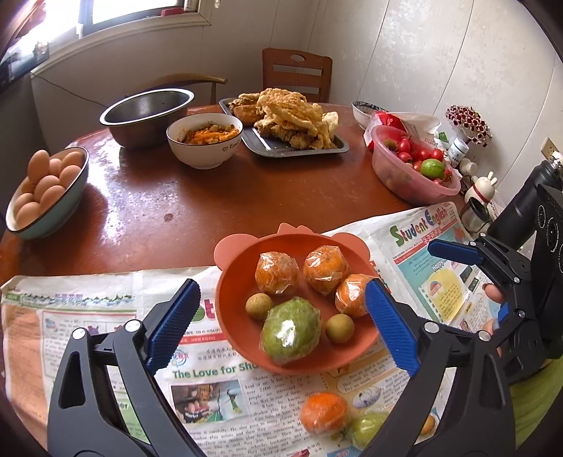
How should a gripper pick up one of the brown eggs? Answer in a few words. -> Gently, with a light grip
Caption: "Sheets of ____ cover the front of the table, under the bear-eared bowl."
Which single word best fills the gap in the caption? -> newspaper
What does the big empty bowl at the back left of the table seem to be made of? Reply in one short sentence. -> It seems to be made of shiny metal.
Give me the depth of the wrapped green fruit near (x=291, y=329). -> Its depth is about 13.8 cm.
